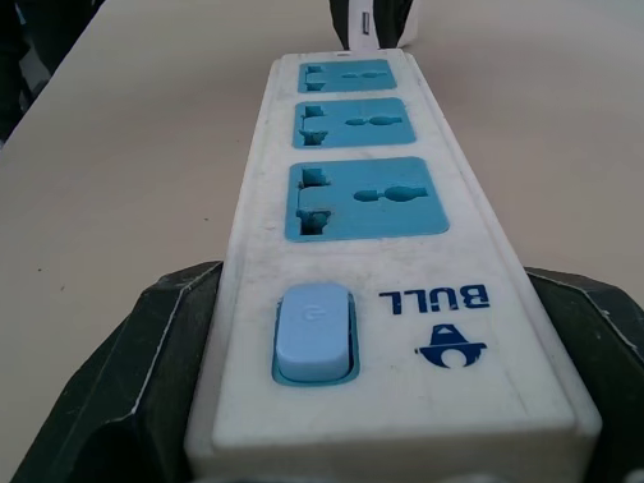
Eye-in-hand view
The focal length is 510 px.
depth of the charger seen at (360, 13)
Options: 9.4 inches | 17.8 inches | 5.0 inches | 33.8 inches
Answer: 9.4 inches
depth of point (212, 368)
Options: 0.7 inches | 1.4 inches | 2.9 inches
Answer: 2.9 inches
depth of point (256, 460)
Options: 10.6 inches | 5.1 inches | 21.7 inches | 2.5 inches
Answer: 2.5 inches
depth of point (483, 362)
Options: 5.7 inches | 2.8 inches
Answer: 2.8 inches
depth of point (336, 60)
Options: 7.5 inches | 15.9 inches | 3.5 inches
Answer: 7.5 inches
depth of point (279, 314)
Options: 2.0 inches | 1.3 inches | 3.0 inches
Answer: 3.0 inches
